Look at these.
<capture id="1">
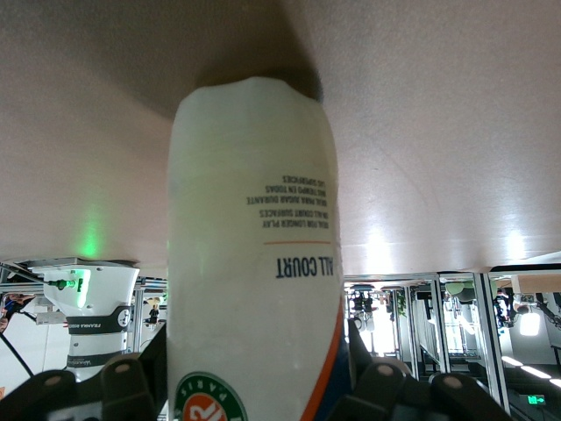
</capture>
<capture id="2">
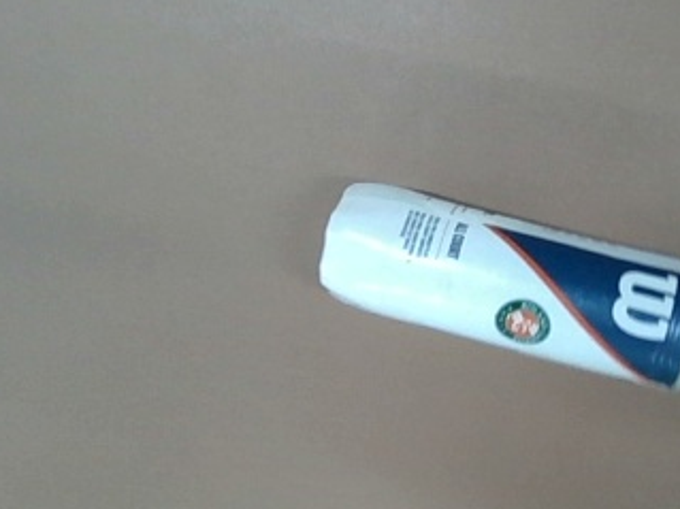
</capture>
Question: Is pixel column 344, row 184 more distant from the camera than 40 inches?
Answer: No.

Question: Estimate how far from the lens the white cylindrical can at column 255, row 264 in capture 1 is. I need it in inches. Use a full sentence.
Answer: In camera coordinates, the white cylindrical can at column 255, row 264 in capture 1 has a depth of 4.4 inches.

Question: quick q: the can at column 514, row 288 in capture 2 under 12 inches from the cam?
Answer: No.

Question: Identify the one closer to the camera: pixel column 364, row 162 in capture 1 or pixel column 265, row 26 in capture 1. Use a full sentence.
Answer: Between pixel column 364, row 162 in capture 1 and pixel column 265, row 26 in capture 1, the lens is nearest to pixel column 265, row 26 in capture 1.

